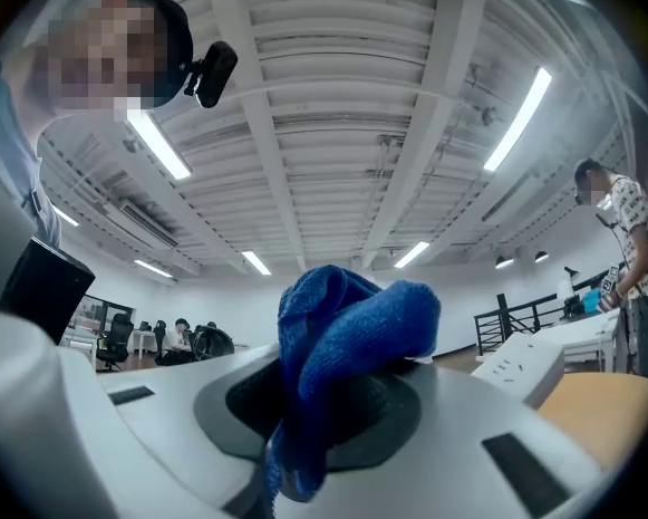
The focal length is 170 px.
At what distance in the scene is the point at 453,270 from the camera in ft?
12.841

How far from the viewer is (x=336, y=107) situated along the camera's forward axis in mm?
1251

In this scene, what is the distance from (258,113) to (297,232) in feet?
6.314

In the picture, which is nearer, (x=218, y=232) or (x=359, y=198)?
(x=359, y=198)

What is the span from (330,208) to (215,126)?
1.884m

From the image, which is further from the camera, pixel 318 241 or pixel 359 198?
pixel 318 241

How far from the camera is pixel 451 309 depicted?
11.675 ft

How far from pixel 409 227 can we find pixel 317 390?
362.8 centimetres

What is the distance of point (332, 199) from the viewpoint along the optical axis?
94.95 inches

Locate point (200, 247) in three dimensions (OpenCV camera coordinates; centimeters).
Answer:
(-286.0, -27.9, 334.2)

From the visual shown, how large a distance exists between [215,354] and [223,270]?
4.066m

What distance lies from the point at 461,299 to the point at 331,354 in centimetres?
503.0

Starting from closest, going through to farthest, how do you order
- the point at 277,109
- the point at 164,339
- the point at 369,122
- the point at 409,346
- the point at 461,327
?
the point at 409,346 < the point at 277,109 < the point at 369,122 < the point at 164,339 < the point at 461,327

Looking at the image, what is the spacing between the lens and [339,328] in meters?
0.078

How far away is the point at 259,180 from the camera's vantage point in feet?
6.599

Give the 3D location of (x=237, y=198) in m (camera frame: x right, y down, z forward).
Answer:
(-1.293, -0.921, 2.251)

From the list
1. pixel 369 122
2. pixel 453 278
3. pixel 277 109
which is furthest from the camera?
pixel 453 278

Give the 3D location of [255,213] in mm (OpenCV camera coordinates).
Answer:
(-1126, -763, 2620)

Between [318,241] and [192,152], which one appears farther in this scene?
[318,241]

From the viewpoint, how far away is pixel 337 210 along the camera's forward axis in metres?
2.657

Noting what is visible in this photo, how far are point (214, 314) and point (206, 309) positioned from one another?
278mm

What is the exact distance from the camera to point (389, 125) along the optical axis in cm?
142.2

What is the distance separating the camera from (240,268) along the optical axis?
3.905 m
